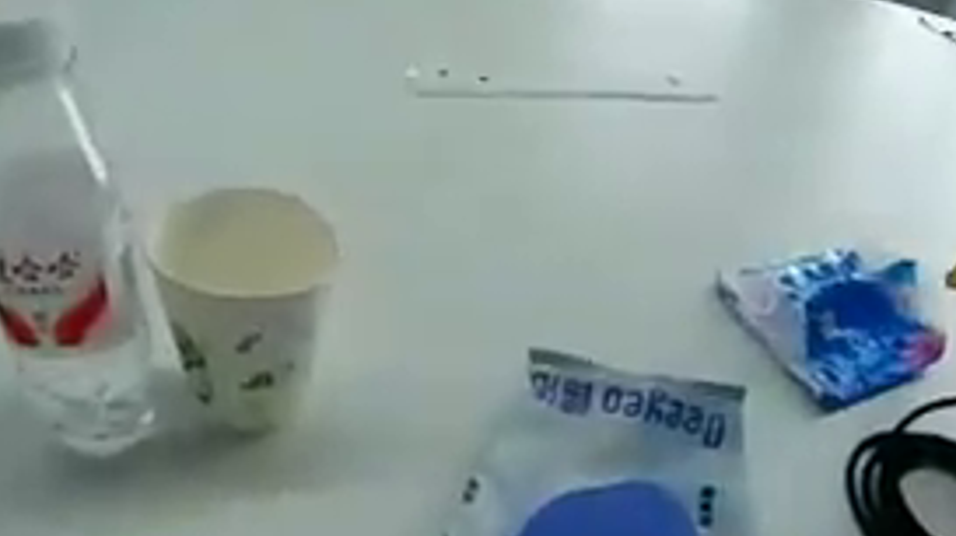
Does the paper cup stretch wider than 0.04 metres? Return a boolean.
True
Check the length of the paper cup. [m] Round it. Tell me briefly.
Around 0.09 metres, longest side.
